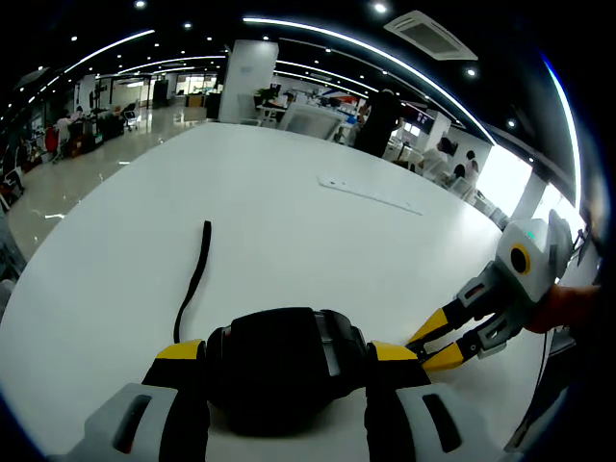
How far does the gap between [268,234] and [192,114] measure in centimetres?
530.9

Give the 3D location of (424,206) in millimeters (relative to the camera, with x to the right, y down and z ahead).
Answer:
(352, -104, 472)

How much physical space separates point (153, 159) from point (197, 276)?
38.3cm

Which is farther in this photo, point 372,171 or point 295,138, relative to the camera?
point 295,138

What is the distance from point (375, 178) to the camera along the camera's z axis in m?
0.523

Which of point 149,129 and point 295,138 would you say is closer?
point 295,138

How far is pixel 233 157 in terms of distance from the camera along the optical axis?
42.4cm

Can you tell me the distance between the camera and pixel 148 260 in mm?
177

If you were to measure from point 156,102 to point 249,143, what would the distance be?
6.127 meters

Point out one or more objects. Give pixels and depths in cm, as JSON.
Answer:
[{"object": "case", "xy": [284, 366], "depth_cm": 6.6}]

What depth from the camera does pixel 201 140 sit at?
50.6 cm

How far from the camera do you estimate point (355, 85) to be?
441.9 centimetres

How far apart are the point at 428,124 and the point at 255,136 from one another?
610.0 cm

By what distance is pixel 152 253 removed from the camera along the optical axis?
18.5 cm

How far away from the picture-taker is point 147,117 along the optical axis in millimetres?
3326

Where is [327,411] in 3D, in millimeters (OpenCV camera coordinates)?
(23, 125, 114)

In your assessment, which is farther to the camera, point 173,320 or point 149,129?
point 149,129

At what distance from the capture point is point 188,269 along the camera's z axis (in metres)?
0.184
